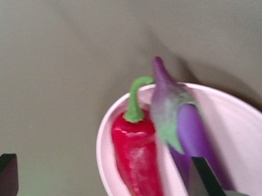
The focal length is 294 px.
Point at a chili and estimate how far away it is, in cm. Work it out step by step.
Pixel: (138, 164)
Edges: (115, 158), (156, 154)
Size in pixels = sqrt((156 - 115)**2 + (158 - 154)**2) = 41 px
Physical size ~ 3.9 cm
Distance from the camera = focal length * physical size / size in pixels = 294 * 3.9 / 41 = 28.0 cm
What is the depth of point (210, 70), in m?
0.25
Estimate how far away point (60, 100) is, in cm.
35.7
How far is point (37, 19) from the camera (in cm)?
33.6
